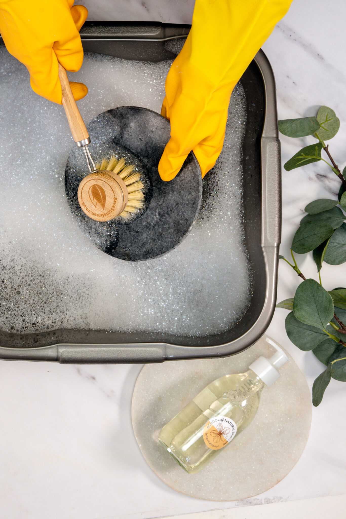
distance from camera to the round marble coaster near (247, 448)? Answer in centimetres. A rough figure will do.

The depth is 52 centimetres.

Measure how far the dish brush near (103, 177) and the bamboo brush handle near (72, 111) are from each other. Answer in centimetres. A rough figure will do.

About 8 centimetres, straight-line.

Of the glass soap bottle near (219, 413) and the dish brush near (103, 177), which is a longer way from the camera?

The glass soap bottle is further away.

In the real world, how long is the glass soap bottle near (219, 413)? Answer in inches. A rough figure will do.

close to 7 inches

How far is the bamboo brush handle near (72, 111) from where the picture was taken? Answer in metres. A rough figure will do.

It's roughly 0.41 metres from the lens.

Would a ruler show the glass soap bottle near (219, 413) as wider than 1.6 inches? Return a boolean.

True

